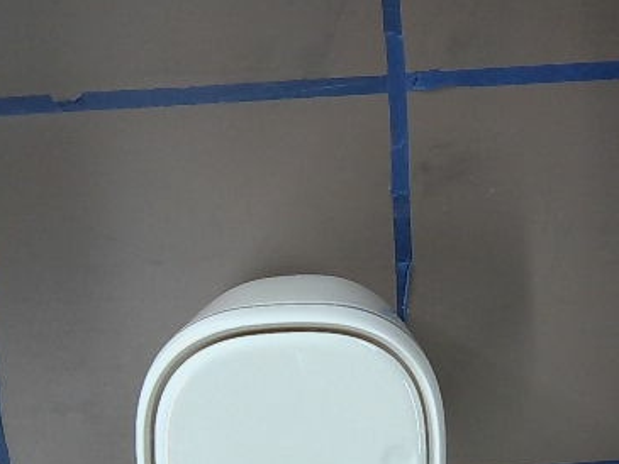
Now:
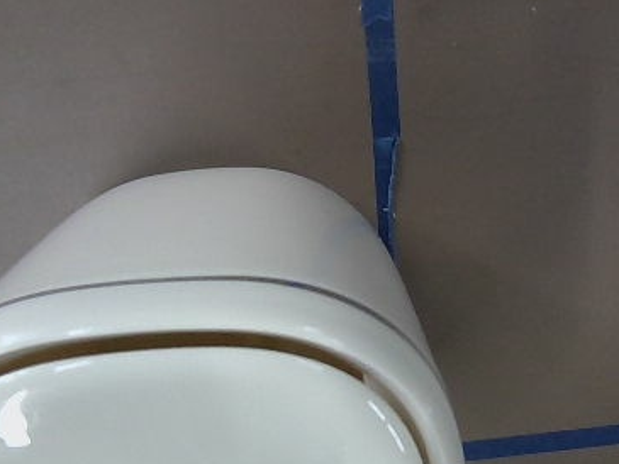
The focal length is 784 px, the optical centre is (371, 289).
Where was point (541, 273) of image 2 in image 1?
[502, 352]
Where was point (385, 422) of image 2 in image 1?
[401, 378]
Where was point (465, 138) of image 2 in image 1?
[452, 263]
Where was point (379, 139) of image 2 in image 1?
[399, 263]
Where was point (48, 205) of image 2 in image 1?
[196, 297]
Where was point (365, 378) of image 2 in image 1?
[394, 355]
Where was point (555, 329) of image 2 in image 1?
[513, 391]
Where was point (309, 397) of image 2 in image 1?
[364, 362]
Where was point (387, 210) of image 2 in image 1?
[404, 308]
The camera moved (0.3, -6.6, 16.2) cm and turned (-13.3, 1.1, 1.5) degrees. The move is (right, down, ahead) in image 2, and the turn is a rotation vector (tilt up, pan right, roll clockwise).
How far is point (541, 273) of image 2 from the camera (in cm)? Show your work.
Match in image 1: (502, 352)
Lens distortion: small
With the camera's turn undone = (502, 352) rotated by (13.3, -1.1, -1.5) degrees = (487, 166)
Disparity in y = 166 − 273 = -107 px
Pixels from centre = 166 − 289 = -123 px
Depth = (focal length × move down − pixels from centre × move ahead) ÷ disparity = (784 × (-6.6) − (-123) × 16.2) ÷ (-107) = (-5174.4 − (-1992.6)) ÷ (-107) = -3181.8 ÷ (-107) = 29.7 cm
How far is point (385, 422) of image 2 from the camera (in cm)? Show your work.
Match in image 1: (401, 378)
Lens distortion: small
With the camera's turn undone = (401, 378) rotated by (13.3, -1.1, -1.5) degrees = (386, 195)
Disparity in y = 195 − 422 = -227 px
Pixels from centre = 195 − 289 = -94 px
Depth = (focal length × move down − pixels from centre × move ahead) ÷ disparity = (784 × (-6.6) − (-94) × 16.2) ÷ (-227) = (-5174.4 − (-1522.8)) ÷ (-227) = -3651.6 ÷ (-227) = 16.1 cm
